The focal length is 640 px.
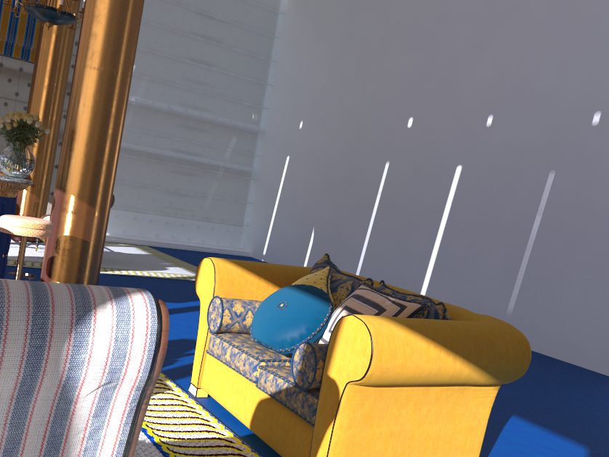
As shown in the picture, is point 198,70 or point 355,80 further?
point 198,70

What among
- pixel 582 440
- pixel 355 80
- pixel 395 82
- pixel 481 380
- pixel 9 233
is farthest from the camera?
pixel 355 80

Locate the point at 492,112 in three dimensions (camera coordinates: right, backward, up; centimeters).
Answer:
(250, -851, 154)

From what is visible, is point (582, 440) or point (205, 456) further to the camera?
point (582, 440)

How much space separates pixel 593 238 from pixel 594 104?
154 centimetres

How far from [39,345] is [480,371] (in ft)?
6.93

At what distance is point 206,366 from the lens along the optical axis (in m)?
3.81

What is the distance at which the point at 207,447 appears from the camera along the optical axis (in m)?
3.13

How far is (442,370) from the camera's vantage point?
2.75m

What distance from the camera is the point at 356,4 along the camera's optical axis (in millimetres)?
11343

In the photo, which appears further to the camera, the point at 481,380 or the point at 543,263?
the point at 543,263

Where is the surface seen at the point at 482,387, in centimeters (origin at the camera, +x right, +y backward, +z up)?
(85, -308, -76)

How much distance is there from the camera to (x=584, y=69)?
24.5 ft

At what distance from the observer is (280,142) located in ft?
42.4

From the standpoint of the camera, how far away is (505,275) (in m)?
8.04

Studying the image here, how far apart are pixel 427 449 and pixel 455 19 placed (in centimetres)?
767

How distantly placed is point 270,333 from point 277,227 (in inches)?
368

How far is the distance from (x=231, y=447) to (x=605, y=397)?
4030mm

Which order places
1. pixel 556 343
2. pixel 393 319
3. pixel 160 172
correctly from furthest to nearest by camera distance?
pixel 160 172, pixel 556 343, pixel 393 319

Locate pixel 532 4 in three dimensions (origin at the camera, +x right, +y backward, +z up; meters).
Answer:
(2.92, -8.17, 2.87)

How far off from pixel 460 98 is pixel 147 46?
608 cm

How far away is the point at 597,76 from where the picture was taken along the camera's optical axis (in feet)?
24.0

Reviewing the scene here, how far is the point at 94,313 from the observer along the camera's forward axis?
4.42 ft
